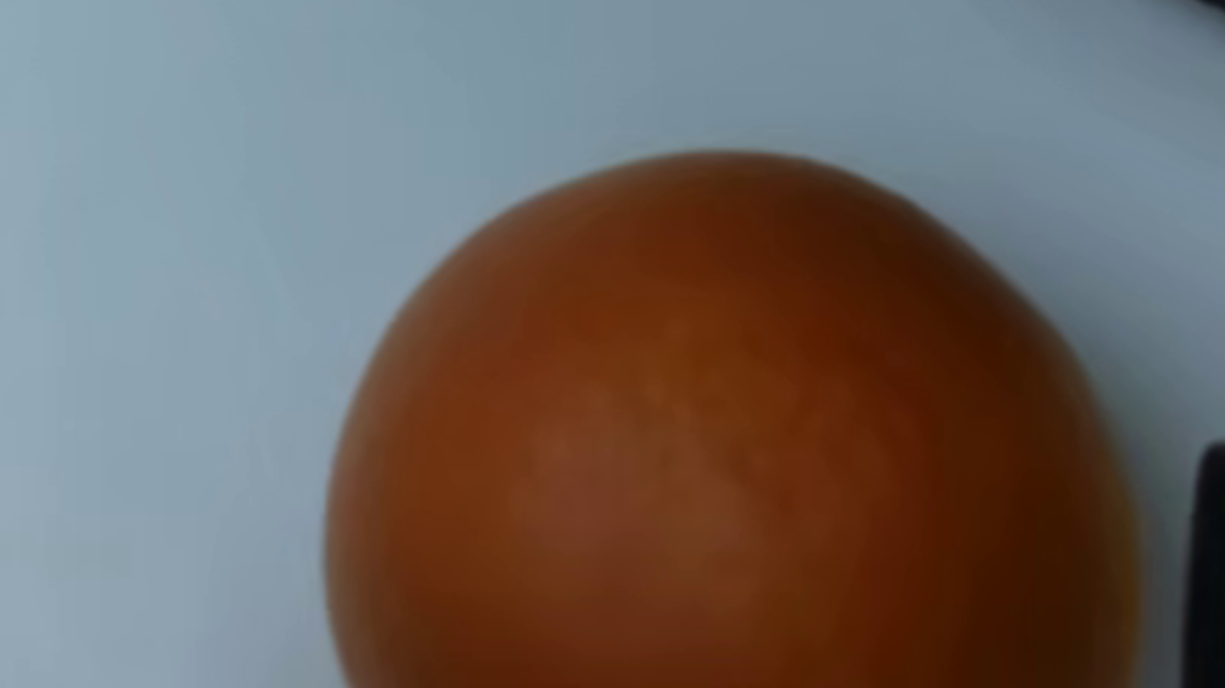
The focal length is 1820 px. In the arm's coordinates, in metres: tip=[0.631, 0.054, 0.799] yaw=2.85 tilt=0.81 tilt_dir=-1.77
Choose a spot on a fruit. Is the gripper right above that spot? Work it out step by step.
Fruit: pixel (728, 476)
Going straight down, the gripper lands at: (565, 569)
Gap right in the image ≈ 0.012 m
Gap up in the image ≈ 0.006 m
Image right, in the arm's axes = (cos(yaw), sin(yaw)) = (cos(2.85), sin(2.85)) = (-0.958, 0.287)
Image up, in the arm's axes = (-sin(yaw), cos(yaw)) = (-0.287, -0.958)
Move = gap right · image right + gap up · image up = 0.012 · (-0.958, 0.287) + 0.006 · (-0.287, -0.958) = (-0.013, -0.002) m
Target = tip + move = (0.631, 0.054) + (-0.013, -0.002) = (0.618, 0.052) m
Length of the move = √((-0.013)² + (-0.002)²) = 0.013 m
Lined up (within 0.02 m)? 0.013 < 0.02, so yes
